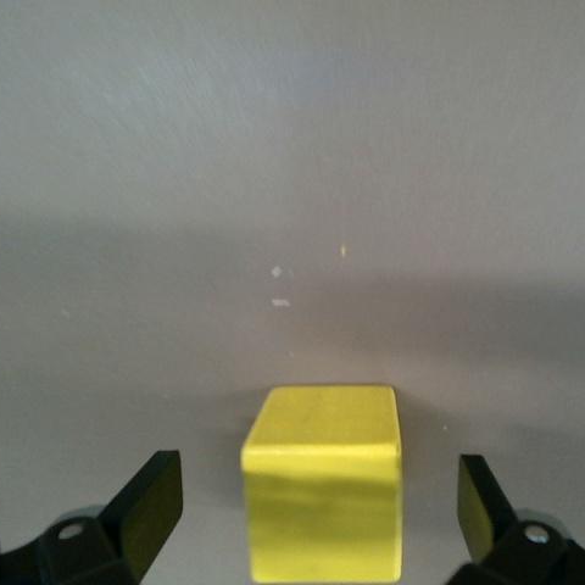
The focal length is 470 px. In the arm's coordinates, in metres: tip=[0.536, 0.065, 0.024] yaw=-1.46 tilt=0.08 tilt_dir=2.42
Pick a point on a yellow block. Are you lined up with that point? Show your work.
Yellow block: pixel (321, 453)
Where the gripper would land: (324, 466)
Gap right in the picture ≈ 0.002 m
Gap up in the picture ≈ 0.017 m
Picture right, in the arm's axes = (cos(yaw), sin(yaw)) = (cos(-1.46), sin(-1.46)) = (0.111, -0.994)
Picture up, in the arm's axes = (-sin(yaw), cos(yaw)) = (0.994, 0.111)
Move = gap right × picture right + gap up × picture up = 0.002 × (0.111, -0.994) + 0.017 × (0.994, 0.111) = (0.017, 0.000) m
New position = tip + move = (0.536, 0.065) + (0.017, 0.000) = (0.553, 0.065) m
Length of the move = √(0.017² + 0.000²) = 0.017 m
Lined up (within 0.02 m)? 0.017 < 0.02, so yes
